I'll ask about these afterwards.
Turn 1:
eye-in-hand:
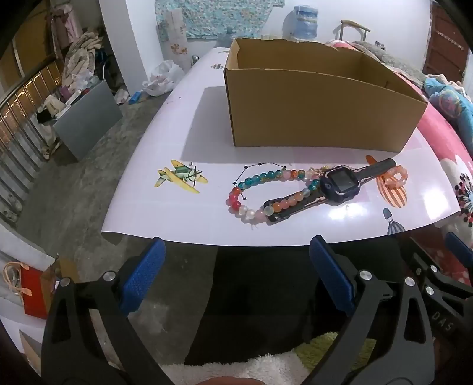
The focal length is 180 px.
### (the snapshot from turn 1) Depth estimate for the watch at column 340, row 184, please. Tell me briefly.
It's about 18.7 centimeters away.

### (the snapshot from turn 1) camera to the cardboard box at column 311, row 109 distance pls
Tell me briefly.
18.6 centimeters.

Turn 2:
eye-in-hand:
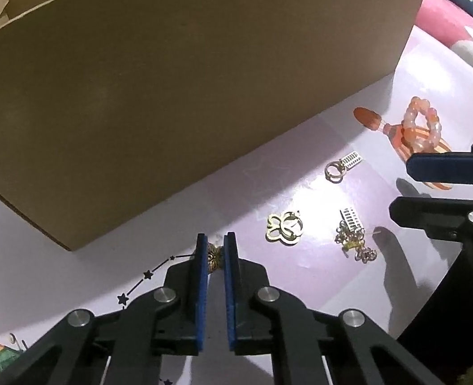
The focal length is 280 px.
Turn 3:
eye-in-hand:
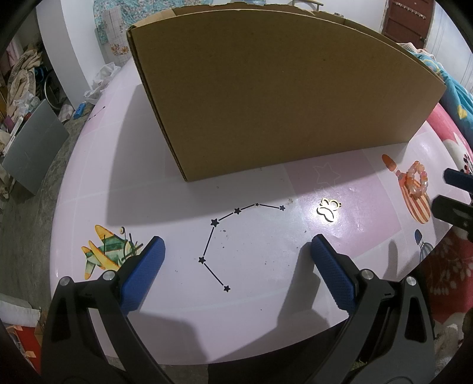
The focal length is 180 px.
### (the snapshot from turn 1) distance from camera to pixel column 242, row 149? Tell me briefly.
Maybe 24.6 centimeters.

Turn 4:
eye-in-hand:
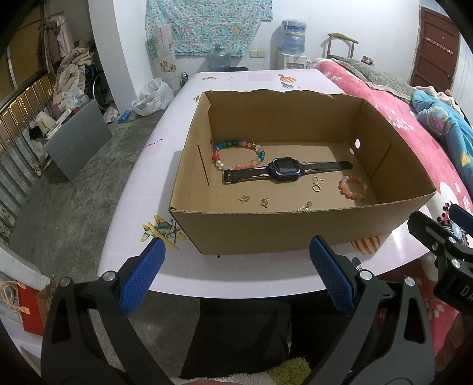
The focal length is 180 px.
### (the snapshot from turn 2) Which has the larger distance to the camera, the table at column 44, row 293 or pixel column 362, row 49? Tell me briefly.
My answer is pixel column 362, row 49.

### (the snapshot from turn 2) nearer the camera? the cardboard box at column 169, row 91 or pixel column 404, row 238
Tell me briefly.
The cardboard box at column 169, row 91 is nearer.

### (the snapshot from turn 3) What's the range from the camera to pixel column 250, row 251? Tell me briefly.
About 11.3 centimeters from the camera.

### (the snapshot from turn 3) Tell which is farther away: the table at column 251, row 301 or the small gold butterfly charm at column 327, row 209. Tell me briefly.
The small gold butterfly charm is the farther one.

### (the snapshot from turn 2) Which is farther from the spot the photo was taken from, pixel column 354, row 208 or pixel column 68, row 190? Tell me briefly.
Pixel column 354, row 208 is further away.

